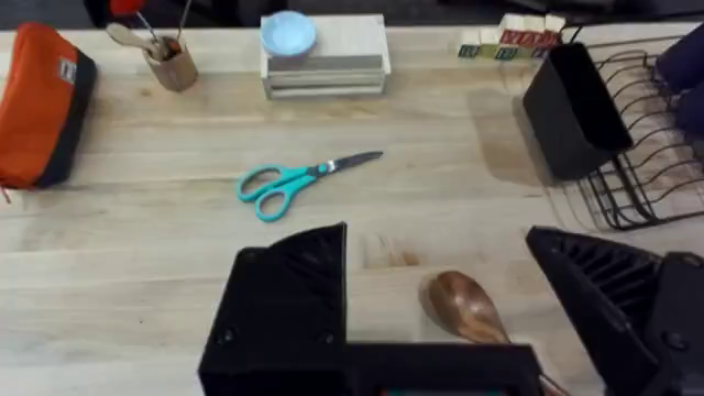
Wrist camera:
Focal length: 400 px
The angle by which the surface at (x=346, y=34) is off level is 1°.
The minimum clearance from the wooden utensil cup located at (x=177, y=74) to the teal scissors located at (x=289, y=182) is 17.7 cm.
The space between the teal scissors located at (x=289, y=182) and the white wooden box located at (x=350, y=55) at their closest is 9.7 cm.
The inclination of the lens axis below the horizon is 68°.
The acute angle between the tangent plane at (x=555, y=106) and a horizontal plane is 83°.
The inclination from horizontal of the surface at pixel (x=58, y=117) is 62°.
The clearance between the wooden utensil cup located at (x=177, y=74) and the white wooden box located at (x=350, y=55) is 10.2 cm.
